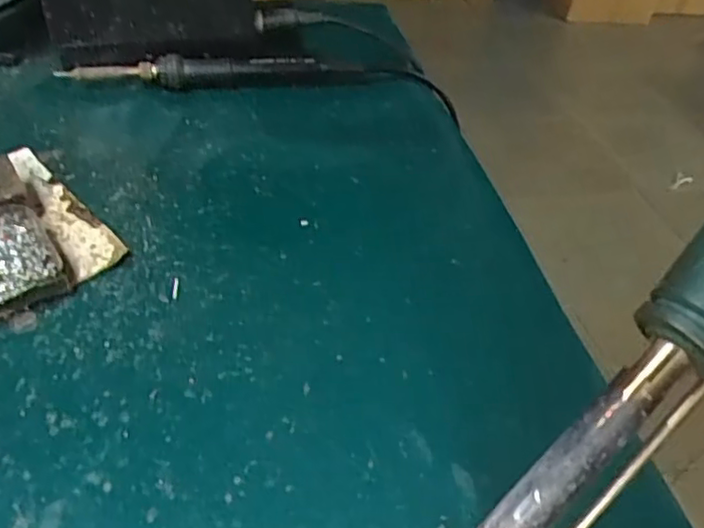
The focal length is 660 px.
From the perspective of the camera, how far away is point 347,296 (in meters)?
0.340

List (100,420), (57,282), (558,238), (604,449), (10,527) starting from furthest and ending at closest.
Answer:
(558,238) > (57,282) > (100,420) > (10,527) > (604,449)

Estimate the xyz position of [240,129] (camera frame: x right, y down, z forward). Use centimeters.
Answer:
(-7.4, -9.0, 43.9)

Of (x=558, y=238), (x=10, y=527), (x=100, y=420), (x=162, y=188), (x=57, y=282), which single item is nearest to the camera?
(x=10, y=527)

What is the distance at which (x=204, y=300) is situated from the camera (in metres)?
0.329

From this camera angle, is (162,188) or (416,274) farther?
(162,188)

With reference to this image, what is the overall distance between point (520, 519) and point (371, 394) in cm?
13.2

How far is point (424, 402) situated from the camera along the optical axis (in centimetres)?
29.4

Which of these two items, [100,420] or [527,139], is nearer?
[100,420]

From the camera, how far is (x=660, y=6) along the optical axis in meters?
2.558

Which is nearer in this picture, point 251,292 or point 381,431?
point 381,431

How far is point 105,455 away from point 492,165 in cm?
148.9

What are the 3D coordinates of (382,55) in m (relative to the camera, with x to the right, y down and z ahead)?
(0.023, -0.158, 0.501)

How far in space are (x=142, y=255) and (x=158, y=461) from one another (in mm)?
124

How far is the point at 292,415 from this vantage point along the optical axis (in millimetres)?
285

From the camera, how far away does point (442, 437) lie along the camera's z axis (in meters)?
0.281

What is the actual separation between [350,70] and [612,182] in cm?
139.8

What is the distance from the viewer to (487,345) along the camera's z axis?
0.322 meters

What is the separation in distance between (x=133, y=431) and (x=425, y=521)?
123 millimetres

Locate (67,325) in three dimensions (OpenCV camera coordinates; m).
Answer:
(-0.133, 0.029, 0.308)

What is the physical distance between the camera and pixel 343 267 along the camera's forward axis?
356 millimetres

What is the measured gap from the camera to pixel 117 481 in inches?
10.01

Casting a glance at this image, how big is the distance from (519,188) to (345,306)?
1390 millimetres
